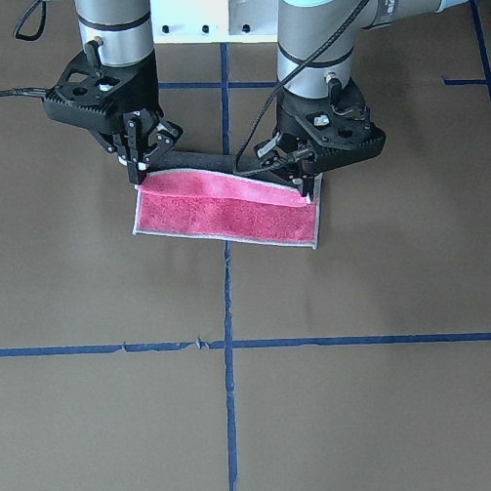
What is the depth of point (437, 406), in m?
0.814
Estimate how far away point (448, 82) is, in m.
1.016
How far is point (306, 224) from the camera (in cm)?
90.4
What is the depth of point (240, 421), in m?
0.796
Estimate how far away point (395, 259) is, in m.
0.890
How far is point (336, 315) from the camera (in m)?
0.852
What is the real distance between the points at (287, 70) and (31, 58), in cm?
51.9
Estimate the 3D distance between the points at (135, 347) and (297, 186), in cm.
28.5
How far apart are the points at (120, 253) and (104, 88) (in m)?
0.251
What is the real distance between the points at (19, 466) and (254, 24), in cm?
69.5
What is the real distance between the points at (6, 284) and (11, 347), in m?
0.085
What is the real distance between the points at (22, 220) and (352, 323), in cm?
45.2
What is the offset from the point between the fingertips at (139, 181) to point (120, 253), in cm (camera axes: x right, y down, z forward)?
-2.7, 9.2, 1.6
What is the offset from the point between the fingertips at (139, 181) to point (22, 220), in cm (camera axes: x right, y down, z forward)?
-15.8, 4.8, 2.4
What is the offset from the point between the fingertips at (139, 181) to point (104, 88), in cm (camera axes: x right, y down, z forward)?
-0.1, -7.5, -16.9
